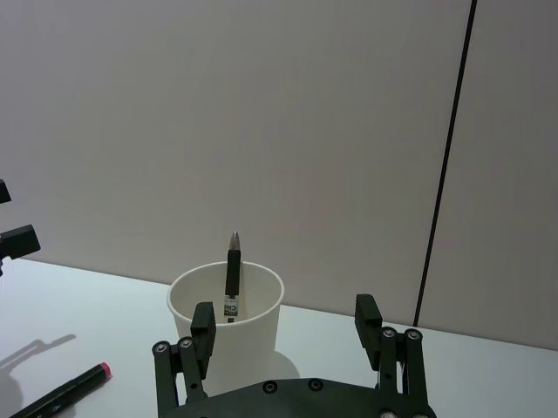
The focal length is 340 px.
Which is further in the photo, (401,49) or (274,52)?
(274,52)

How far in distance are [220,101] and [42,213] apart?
337 millimetres

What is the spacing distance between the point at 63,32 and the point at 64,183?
190mm

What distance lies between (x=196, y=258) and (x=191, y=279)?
0.166 meters

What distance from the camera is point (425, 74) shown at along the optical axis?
0.305 meters

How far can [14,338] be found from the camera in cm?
37.0

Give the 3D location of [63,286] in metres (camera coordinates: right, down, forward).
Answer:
(-0.295, 0.106, 0.470)

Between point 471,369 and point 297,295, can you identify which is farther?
point 297,295

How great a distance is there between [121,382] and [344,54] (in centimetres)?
37.3

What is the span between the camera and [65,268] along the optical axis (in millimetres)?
515

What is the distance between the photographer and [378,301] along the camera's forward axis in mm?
402

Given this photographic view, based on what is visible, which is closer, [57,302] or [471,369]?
[471,369]

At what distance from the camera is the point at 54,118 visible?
43.3 cm

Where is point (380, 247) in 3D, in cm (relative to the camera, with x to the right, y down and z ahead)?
(11.4, 4.2, 37.7)

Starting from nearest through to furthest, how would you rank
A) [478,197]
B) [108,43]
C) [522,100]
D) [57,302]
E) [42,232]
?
[522,100], [478,197], [108,43], [57,302], [42,232]

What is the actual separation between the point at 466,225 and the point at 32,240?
0.375 meters

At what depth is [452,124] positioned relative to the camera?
31.3cm

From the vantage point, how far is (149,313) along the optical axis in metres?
0.422

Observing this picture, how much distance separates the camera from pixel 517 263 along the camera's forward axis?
0.342 meters

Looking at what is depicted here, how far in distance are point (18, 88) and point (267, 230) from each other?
14.27 inches

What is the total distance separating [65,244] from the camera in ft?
1.671

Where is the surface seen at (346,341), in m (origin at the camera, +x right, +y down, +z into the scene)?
(0.078, 0.148, 0.382)

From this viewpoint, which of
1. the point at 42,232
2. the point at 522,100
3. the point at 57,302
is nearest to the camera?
the point at 522,100
